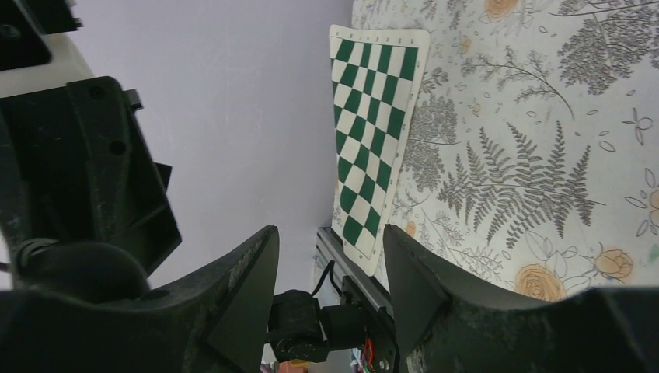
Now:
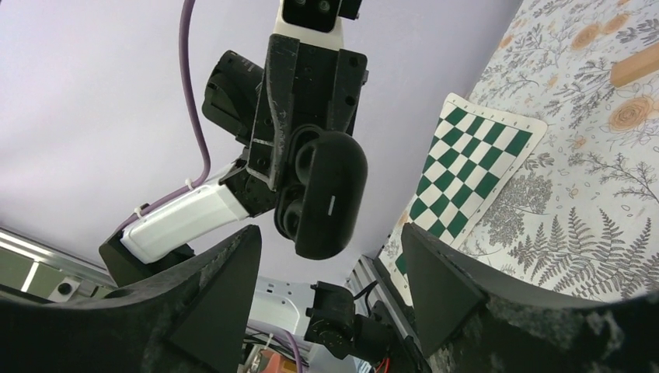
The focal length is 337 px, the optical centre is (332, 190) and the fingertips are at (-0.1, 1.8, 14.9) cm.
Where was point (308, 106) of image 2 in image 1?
[74, 171]
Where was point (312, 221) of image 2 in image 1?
out of view
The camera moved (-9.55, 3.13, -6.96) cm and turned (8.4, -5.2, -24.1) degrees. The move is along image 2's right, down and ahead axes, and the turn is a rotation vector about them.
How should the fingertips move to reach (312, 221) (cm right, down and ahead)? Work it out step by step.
In image 1: out of view, so can't triangulate
Depth by eye ≈ 16.2 cm
Right of the camera = (x - centre x) × depth / focal length = (312 - 332) × 16.2 / 337 = -1.0 cm
Down from the camera = (y - centre y) × depth / focal length = (221 - 190) × 16.2 / 337 = 1.5 cm
From the fingertips = (right, down, depth) - fingertips = (-1.0, 1.5, 16.2) - (-0.1, 1.8, 14.9) = (-0.9, -0.3, 1.3) cm
If I closed now, would that point be between the fingertips? maybe
